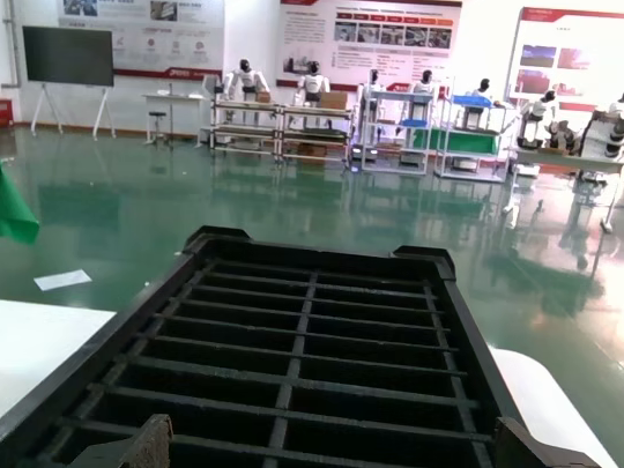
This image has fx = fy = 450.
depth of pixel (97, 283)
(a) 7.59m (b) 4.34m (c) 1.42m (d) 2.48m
d
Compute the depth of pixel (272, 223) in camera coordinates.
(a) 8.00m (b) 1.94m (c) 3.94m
c
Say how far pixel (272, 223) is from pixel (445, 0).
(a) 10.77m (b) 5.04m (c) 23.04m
b
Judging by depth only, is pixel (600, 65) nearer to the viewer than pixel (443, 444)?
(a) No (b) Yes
a
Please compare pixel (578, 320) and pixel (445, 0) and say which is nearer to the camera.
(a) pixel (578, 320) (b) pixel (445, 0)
a
